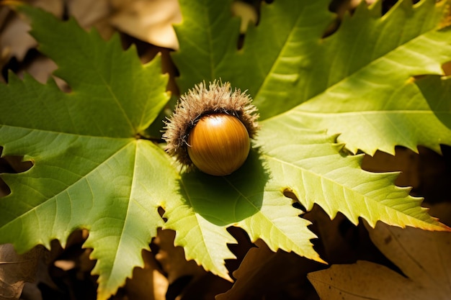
<question>How wide does the hand have to open to take the glossy nut shell?
Options: 2.1 centimetres | 3.4 centimetres</question>
<answer>2.1 centimetres</answer>
<question>will need to grip the hazelnut, how wide is it
Options: 3.3 centimetres | 5.4 centimetres | 2.0 centimetres | 8.7 centimetres</question>
<answer>3.3 centimetres</answer>
<question>To pick up the spiky husk, how wide is it across?
Options: 6.9 centimetres | 3.3 centimetres</question>
<answer>3.3 centimetres</answer>
<question>Q: distance between the glossy nut shell at (218, 144) and the hazelnut at (212, 129)?</question>
<answer>0.6 centimetres</answer>
